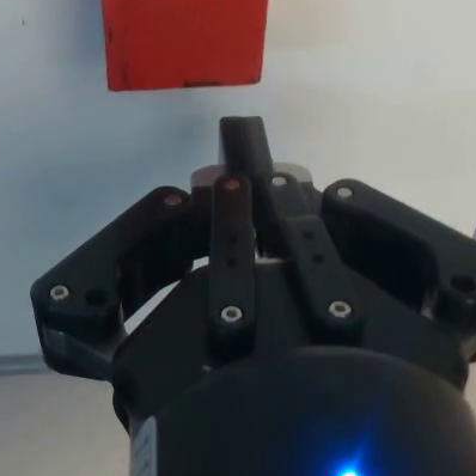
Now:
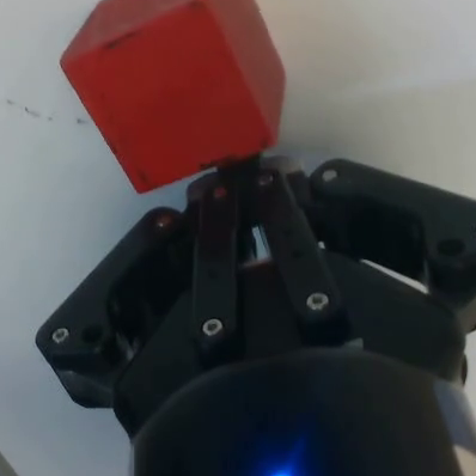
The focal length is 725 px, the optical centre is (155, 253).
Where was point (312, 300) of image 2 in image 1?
moved
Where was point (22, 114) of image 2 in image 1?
out of view
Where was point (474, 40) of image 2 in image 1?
out of view
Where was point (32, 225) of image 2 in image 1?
out of view
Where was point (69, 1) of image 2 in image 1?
out of view
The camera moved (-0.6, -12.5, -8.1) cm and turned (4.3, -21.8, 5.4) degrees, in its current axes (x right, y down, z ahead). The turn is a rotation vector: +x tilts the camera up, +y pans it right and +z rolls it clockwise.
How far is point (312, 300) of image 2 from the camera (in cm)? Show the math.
In image 1: it moved, so can't triangulate
Depth by eye ~ 13.9 cm
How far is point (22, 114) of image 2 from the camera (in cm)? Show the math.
In image 1: out of view, so can't triangulate
Depth by eye ~ 28.9 cm
